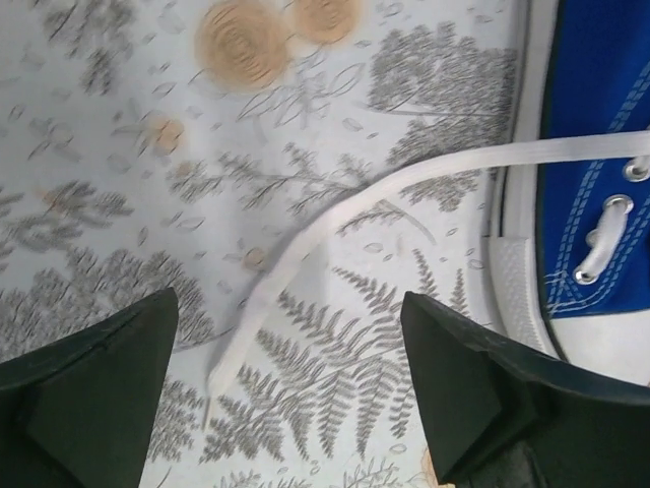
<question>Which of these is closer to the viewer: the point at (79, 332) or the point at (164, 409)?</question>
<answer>The point at (79, 332)</answer>
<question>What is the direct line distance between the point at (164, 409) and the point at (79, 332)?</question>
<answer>About 11.0 centimetres</answer>
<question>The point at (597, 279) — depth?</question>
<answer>About 20.7 centimetres</answer>
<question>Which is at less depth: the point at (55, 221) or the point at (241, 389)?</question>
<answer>The point at (55, 221)</answer>
